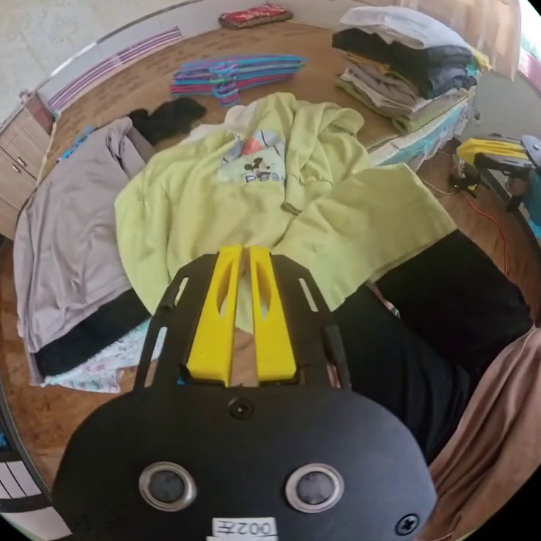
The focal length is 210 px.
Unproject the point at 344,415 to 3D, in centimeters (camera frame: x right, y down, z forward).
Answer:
(2.2, 4.1, 5.0)

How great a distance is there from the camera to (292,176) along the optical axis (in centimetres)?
32.3

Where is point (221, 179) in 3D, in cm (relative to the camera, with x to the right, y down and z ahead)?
(-8.1, -15.2, 31.9)

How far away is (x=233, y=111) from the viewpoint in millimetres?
420

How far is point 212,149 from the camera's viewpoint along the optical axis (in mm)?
346

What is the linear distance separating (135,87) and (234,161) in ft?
3.25

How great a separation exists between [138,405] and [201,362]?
25 millimetres

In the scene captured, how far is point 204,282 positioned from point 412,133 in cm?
67.3

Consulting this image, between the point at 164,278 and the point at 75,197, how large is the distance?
396 mm

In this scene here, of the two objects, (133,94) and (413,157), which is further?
(133,94)

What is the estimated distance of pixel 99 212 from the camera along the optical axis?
1.095 ft

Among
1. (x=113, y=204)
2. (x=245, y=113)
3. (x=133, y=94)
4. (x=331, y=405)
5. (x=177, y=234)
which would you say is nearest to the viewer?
(x=331, y=405)

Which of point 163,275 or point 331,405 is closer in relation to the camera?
point 331,405

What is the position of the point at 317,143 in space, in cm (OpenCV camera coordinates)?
(10.1, -25.0, 36.0)

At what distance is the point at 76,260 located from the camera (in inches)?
11.49

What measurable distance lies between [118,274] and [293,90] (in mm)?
685

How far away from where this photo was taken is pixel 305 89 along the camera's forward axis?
0.48 m

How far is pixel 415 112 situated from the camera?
1.202ft

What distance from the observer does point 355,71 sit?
1.282 feet

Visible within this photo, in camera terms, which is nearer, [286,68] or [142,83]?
[286,68]

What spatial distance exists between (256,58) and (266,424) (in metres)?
0.73

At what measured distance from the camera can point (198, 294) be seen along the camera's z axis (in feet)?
0.28

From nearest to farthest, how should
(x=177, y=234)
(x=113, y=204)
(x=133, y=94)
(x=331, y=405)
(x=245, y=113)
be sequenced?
(x=331, y=405) → (x=177, y=234) → (x=113, y=204) → (x=245, y=113) → (x=133, y=94)
